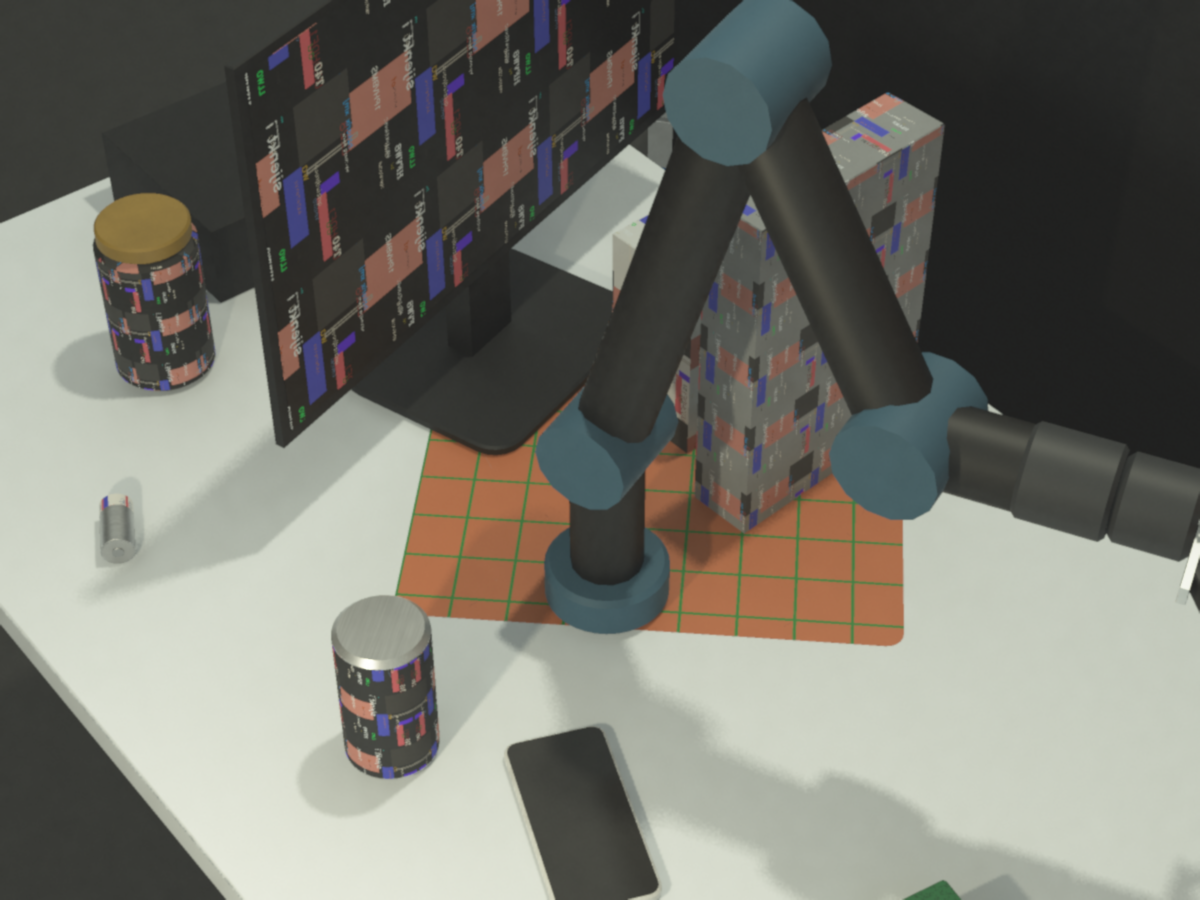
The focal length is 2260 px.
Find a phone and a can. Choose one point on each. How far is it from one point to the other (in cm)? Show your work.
Phone: at (581, 818), depth: about 151.6 cm
Can: at (386, 686), depth: about 148.0 cm
Difference in the image plane: about 15.7 cm
Depth difference = 151.6 - 148.0 = 3.6 cm
Distance = sqrt(difference in the image plane^2 + depth difference^2) = sqrt(15.7^2 + 3.6^2) = 16.1 cm
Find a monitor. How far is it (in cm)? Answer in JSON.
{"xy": [434, 200], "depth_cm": 169.1}
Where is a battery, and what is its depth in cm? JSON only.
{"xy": [117, 528], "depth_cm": 169.2}
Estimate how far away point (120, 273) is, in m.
1.754
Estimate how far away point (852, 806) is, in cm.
153.4
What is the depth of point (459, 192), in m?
1.717
